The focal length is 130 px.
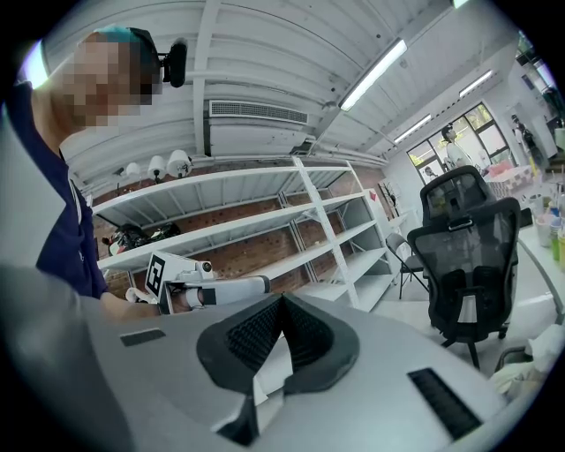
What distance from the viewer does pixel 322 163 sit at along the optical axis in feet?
7.977

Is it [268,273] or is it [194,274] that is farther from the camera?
[268,273]

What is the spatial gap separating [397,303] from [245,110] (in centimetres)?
270.8

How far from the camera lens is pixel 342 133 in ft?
7.566

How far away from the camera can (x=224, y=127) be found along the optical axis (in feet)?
3.781

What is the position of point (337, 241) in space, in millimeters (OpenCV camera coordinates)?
(523, 134, 1213)

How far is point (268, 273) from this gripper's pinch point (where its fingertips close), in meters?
0.808

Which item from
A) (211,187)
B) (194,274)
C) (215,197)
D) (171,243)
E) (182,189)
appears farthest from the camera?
(215,197)

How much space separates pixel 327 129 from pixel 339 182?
1.011m

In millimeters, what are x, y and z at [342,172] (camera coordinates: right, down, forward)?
(866, -802, 1771)

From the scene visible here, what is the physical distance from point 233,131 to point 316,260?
191.5cm

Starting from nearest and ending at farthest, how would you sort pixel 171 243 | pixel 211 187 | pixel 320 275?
pixel 171 243
pixel 211 187
pixel 320 275

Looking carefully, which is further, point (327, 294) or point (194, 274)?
point (327, 294)

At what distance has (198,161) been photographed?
4.586 feet

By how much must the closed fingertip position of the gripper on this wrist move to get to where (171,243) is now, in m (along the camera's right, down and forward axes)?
(-0.667, 0.043, 0.564)

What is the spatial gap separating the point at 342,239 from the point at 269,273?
2.587 feet

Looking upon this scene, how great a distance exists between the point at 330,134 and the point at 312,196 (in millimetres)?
1968

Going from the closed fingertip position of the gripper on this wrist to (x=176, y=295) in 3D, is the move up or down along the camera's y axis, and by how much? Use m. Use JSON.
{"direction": "down", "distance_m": 0.036}

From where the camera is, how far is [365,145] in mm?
2857

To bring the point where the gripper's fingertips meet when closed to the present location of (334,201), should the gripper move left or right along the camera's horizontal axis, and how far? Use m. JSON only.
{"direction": "right", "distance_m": 0.552}

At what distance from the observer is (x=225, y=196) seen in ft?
4.177

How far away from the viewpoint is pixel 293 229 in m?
1.697

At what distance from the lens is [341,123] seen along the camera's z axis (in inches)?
78.46

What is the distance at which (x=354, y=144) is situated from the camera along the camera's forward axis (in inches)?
110.72

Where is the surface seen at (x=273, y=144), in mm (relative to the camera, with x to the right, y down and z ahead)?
(-133, -1159, 1678)

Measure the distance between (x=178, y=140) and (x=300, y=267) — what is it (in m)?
2.288
